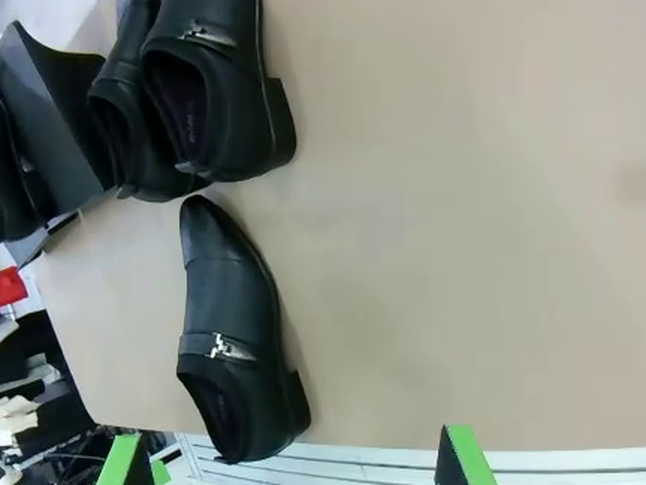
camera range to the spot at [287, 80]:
457 millimetres.
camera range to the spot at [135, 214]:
678 millimetres.
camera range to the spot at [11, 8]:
2798 millimetres.
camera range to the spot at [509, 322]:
378 millimetres.
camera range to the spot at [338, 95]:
427 millimetres.
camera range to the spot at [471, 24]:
340 millimetres.
